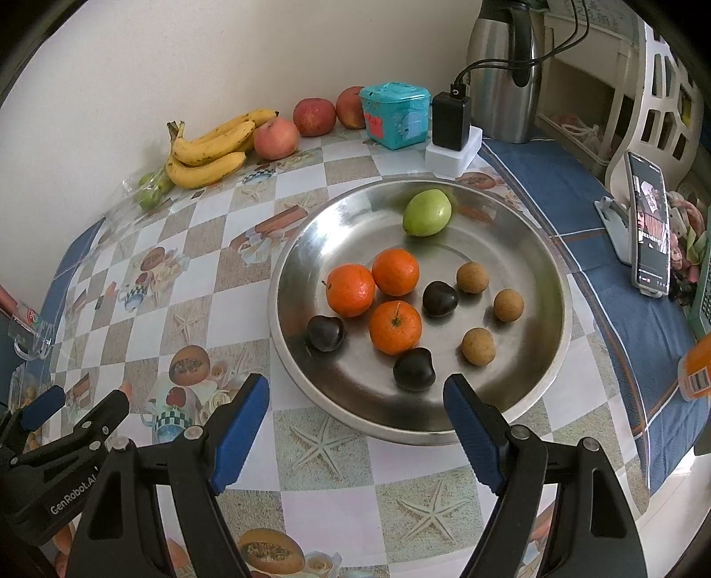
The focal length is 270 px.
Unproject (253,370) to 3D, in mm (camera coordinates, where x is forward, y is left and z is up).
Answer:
(206, 82, -52)

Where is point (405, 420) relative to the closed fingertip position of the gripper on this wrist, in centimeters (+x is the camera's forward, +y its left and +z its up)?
(2.7, -3.0, -3.4)

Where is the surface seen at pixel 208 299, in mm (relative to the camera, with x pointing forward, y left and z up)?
(251, 149, 6)

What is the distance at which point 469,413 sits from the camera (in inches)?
3.32

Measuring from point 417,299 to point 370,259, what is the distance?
5.8cm

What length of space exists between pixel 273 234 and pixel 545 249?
0.27 m

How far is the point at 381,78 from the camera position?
37.8cm

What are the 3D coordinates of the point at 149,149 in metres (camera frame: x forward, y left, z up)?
(0.394, 0.446, 0.342)

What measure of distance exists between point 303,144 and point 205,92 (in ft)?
0.80

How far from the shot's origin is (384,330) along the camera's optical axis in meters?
0.18

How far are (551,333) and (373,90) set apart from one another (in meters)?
0.35

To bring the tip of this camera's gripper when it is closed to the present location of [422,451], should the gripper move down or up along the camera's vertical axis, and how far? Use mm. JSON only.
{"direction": "down", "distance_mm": 60}

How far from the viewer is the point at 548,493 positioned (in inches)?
4.81

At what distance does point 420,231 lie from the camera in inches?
8.99

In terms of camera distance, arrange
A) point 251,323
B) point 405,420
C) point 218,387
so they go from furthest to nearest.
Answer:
point 251,323 > point 218,387 > point 405,420

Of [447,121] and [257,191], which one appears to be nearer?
[447,121]

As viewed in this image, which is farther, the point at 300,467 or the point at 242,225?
the point at 242,225

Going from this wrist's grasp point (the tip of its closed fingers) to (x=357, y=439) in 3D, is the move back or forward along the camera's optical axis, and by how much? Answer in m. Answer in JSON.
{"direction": "forward", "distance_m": 0.040}

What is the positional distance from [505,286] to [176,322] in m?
0.32

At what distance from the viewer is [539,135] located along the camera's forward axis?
0.34 meters

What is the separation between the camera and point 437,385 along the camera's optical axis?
0.18 metres

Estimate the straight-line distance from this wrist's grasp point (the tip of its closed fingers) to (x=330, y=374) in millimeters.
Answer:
63

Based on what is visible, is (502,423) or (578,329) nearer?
(502,423)

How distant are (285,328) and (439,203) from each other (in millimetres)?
167

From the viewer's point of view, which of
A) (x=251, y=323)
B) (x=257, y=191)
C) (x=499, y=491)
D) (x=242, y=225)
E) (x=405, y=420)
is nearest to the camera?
(x=499, y=491)

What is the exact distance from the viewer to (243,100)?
1.227 feet

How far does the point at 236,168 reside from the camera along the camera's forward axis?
0.37 meters
